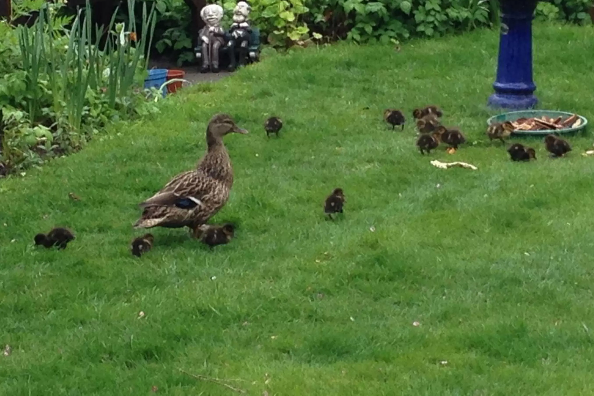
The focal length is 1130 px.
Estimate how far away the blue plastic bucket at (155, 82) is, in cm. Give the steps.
Opposite edges: (162, 68), (163, 96)
Physical size ≈ 24.9 cm
Apparent size = sqrt((163 - 162)^2 + (96 - 68)^2) = 28 px
Distance = focal length * physical size / apparent size = 1130 * 24.9 / 28 = 1004.9 cm
